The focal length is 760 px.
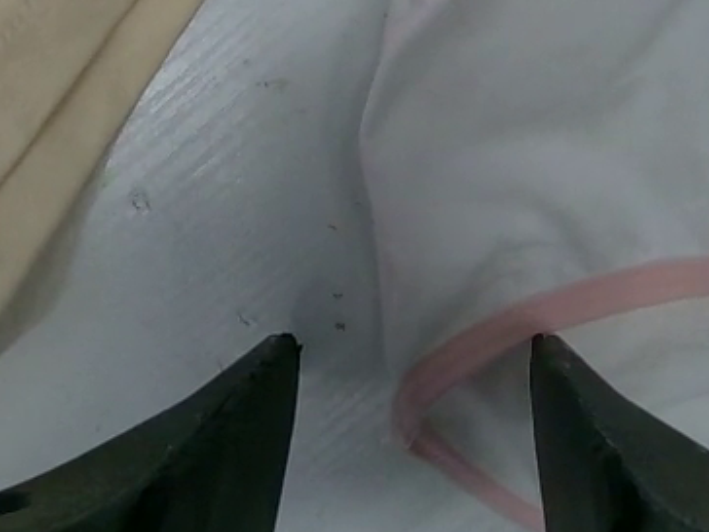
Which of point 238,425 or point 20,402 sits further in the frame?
point 20,402

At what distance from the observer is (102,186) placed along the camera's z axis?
0.149m

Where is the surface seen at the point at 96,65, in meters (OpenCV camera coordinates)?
(-0.044, -0.035, 0.137)

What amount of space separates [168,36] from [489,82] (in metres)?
0.058

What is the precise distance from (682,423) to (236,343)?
98 mm

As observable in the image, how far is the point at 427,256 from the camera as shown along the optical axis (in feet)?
0.495

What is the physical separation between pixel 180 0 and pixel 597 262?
93 millimetres

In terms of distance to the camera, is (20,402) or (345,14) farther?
(20,402)

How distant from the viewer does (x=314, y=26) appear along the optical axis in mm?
137

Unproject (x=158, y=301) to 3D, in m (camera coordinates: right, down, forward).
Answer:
(-0.038, 0.007, 0.157)

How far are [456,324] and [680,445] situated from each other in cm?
7.1

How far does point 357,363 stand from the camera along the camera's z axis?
0.160 m

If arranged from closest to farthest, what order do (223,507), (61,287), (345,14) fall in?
1. (223,507)
2. (345,14)
3. (61,287)

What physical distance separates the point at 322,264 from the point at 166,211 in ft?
0.102

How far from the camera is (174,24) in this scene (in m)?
0.137

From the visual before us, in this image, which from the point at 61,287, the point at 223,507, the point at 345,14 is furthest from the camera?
the point at 61,287

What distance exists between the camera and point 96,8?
0.132 meters

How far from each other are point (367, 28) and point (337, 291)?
0.052 m

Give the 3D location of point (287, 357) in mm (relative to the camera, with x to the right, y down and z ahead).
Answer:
(-11, 16, 137)

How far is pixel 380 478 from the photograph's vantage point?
0.556 ft

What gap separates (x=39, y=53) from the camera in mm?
132

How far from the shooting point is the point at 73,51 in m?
0.133

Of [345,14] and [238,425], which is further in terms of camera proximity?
[345,14]
